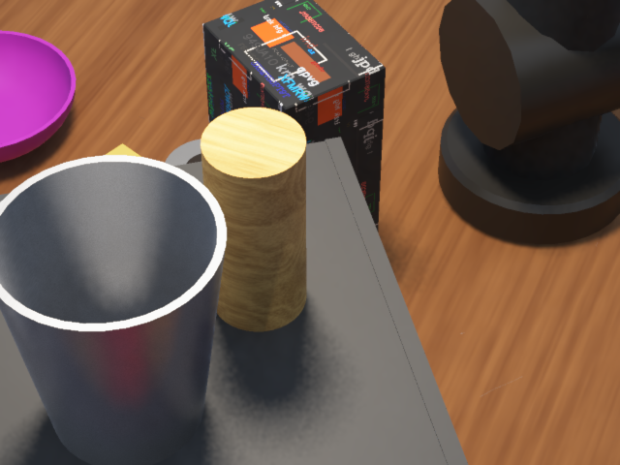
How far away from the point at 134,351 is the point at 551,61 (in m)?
0.445

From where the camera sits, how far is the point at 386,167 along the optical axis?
997mm

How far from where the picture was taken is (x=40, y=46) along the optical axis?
1.036 meters

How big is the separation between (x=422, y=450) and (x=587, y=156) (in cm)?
43.3

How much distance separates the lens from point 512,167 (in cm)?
93.7

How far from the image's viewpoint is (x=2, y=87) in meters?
1.046

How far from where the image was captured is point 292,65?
2.663 ft

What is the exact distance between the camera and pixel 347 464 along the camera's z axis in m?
0.545

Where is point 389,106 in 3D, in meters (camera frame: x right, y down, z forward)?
(0.057, -0.090, 1.041)

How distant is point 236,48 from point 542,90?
0.596 ft

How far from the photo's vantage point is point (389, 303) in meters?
0.600

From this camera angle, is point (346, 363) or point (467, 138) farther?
point (467, 138)

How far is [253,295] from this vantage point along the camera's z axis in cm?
57.5

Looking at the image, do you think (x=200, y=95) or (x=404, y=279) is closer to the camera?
(x=404, y=279)

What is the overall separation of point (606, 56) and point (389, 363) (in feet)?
1.175

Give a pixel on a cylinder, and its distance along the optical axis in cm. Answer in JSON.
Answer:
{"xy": [259, 214], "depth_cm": 54.3}

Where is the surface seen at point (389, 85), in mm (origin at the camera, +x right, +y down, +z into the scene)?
(58, -106, 1057)

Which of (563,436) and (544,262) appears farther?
(544,262)
